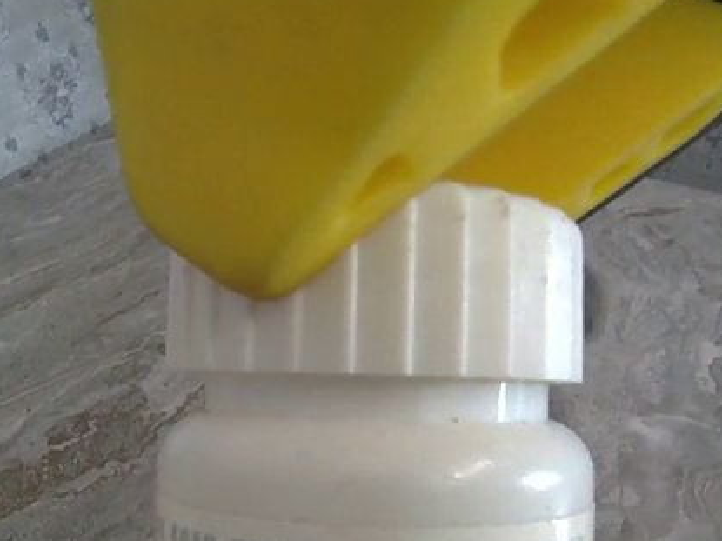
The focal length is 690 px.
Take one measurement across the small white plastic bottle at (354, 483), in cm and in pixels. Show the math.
True size ≈ 3.9 cm
Edge pixels: (159, 483), (592, 483)
Size in pixels = 592 - 159 = 433 px
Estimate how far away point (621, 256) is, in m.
0.44
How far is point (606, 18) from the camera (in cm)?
4.4
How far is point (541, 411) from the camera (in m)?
0.06
